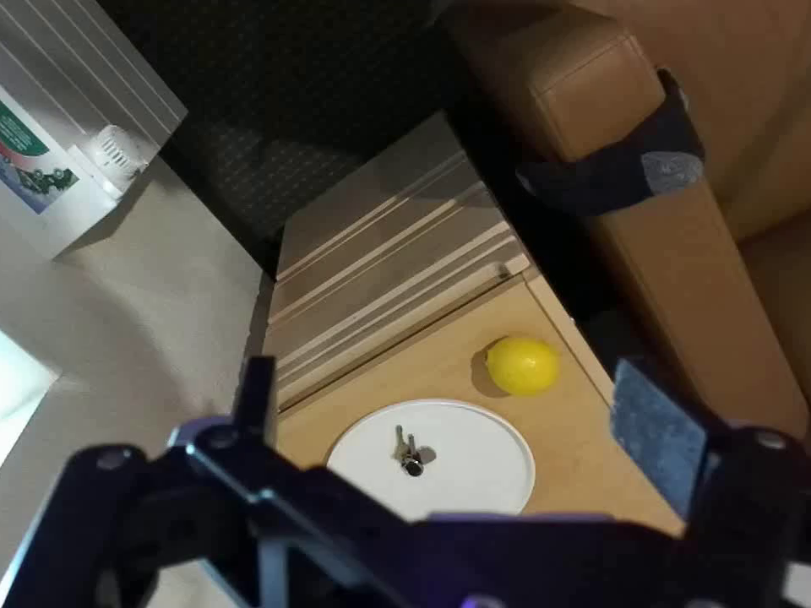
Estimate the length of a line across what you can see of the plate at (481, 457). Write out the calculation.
Actual span ≈ 25.6 cm
Edge pixels: (327, 462), (531, 453)
Span in pixels = √((531 - 327)² + (462 - 453)²) = 204 px
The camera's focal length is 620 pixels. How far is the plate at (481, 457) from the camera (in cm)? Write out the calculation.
Depth = focal length · actual span / span in pixels = 620 · 25.6 / 204 = 77.8 cm
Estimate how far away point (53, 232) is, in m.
0.791
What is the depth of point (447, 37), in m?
1.244
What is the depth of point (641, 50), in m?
0.607
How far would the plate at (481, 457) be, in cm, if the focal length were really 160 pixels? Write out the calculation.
Depth = focal length · actual span / span in pixels = 160 · 25.6 / 204 = 20.1 cm
